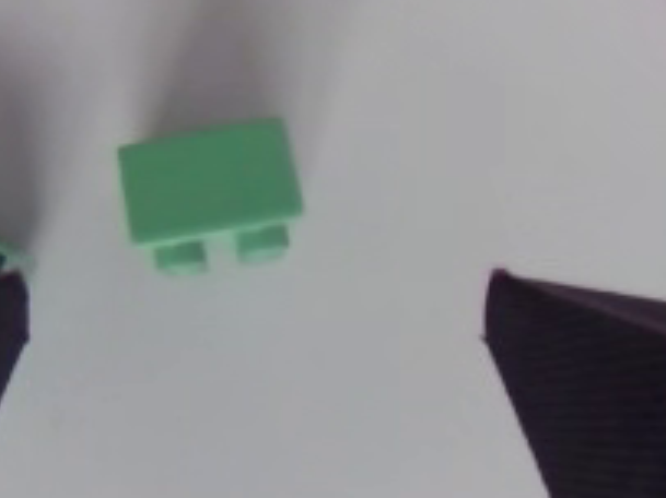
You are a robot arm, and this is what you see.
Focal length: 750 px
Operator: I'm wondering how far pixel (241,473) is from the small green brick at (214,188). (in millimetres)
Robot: 65 millimeters
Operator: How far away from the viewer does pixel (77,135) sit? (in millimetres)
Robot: 160 millimeters
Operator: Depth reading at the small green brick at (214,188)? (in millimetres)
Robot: 132 millimeters
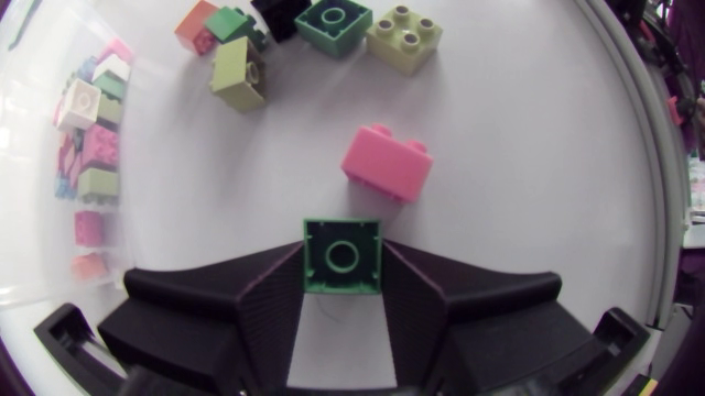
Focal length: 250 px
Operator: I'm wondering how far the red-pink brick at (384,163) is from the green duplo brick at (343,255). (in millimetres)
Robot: 41 millimeters
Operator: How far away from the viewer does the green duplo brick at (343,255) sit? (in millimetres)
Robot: 99 millimeters
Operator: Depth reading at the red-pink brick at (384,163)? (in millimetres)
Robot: 93 millimeters
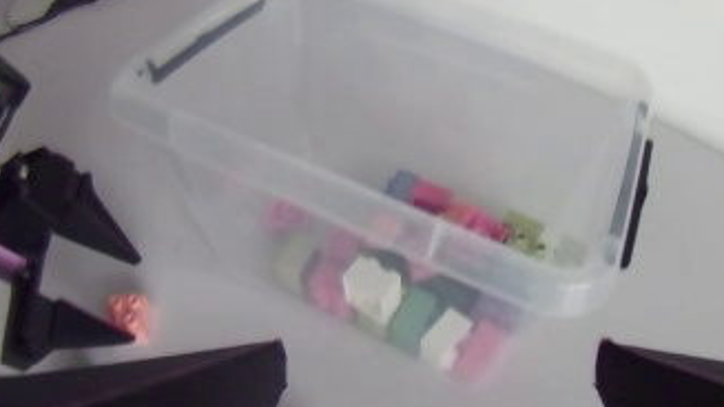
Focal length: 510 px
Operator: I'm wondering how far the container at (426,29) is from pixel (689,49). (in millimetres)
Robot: 341 millimeters
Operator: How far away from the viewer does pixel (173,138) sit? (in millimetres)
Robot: 241 millimeters
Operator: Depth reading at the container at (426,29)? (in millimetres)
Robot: 332 millimeters
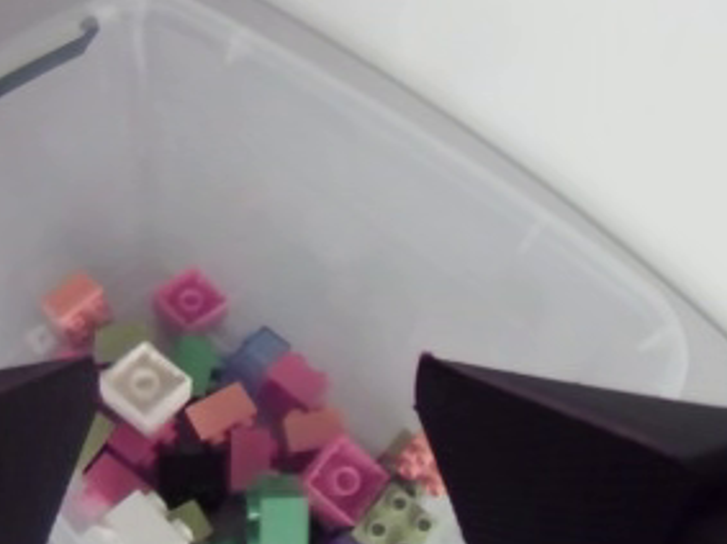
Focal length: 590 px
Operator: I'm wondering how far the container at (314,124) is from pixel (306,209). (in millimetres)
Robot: 42 millimeters
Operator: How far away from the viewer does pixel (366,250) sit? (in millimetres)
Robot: 246 millimeters
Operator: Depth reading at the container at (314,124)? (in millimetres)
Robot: 223 millimeters
